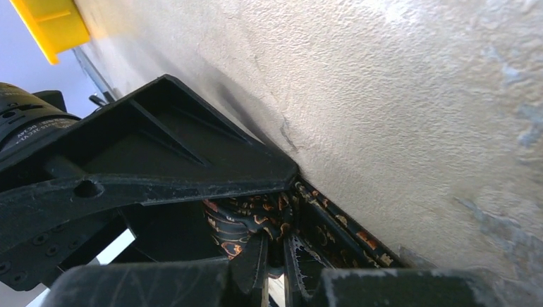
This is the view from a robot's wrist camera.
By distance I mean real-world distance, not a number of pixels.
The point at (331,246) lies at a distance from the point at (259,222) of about 3.3 cm.
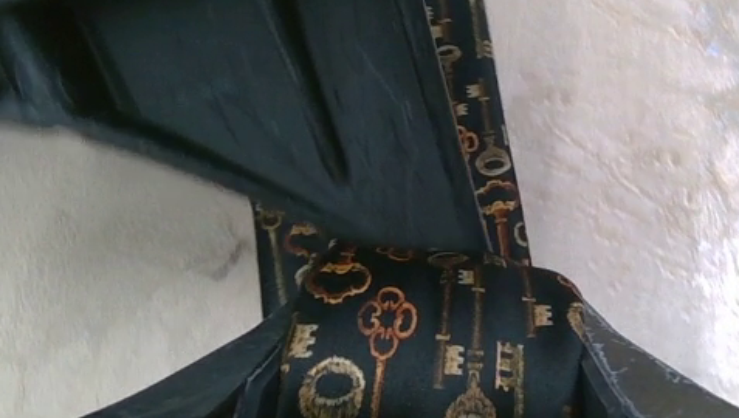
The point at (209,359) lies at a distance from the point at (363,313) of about 2.4 cm.
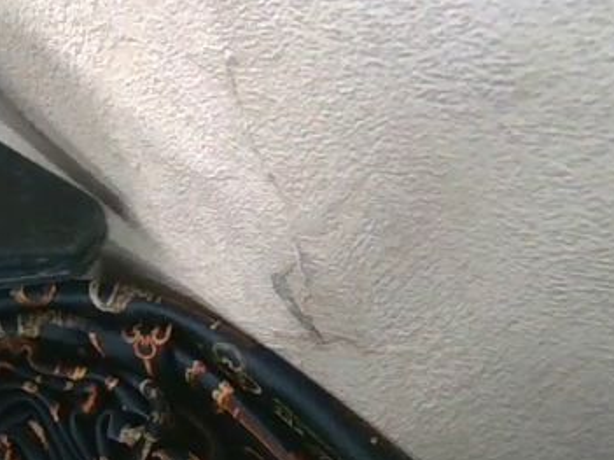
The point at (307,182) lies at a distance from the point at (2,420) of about 7.3 cm.
